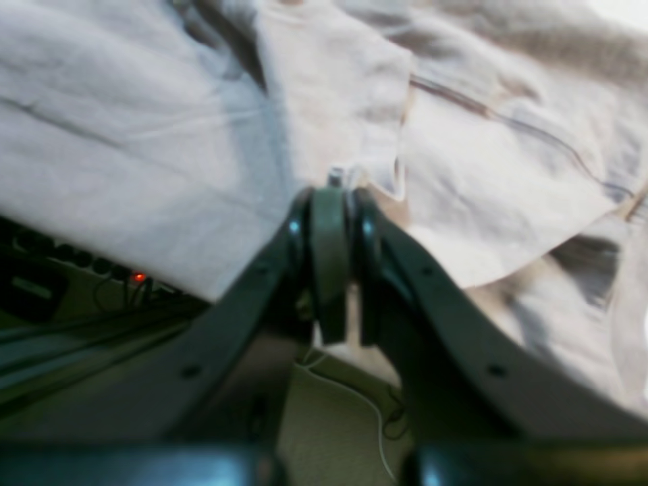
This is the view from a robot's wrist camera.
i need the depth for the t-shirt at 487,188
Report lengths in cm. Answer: I'd say 15.1 centimetres.
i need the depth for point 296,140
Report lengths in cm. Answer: I'd say 14.8 centimetres.
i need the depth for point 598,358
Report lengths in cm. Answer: I'd say 16.0 centimetres.
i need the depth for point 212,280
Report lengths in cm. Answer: I'd say 16.9 centimetres.
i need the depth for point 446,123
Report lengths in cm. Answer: I'd say 16.4 centimetres.
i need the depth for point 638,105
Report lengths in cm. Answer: I'd say 17.5 centimetres.
